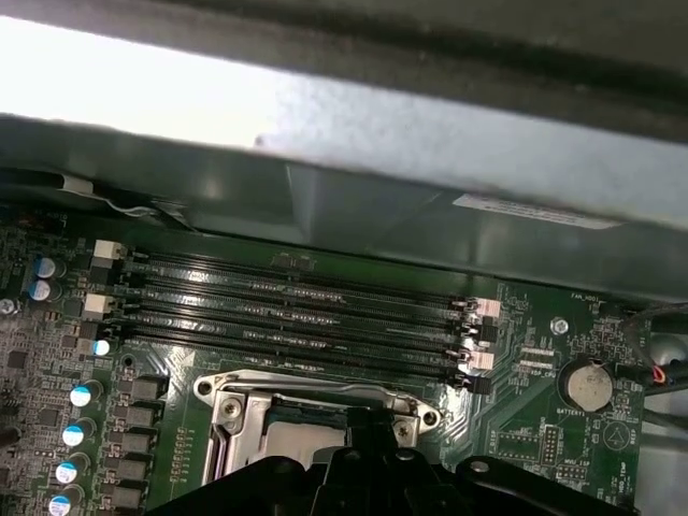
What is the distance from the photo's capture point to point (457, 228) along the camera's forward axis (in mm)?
106

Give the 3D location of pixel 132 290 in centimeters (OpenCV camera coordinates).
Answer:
(-8.2, 1.1, 16.7)

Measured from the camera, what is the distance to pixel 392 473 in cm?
10.7

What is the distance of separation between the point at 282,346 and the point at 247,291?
0.03m

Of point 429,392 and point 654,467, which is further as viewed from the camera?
point 654,467

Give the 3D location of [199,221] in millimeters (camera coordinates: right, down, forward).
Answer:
(-58, -17, 174)

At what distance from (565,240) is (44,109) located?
102 millimetres

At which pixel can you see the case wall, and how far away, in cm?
(430, 215), 9.5 cm

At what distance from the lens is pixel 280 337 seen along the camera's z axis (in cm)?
17.5

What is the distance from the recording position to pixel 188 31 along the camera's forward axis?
0.03 m

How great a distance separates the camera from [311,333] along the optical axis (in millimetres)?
176

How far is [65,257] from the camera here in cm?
17.2

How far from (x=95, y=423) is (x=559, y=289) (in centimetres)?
20.3

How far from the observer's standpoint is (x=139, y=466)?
16.3 centimetres

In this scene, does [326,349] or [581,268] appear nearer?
[581,268]

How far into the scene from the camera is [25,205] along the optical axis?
6.63 inches

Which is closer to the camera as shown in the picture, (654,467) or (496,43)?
(496,43)

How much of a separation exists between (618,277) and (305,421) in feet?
0.42
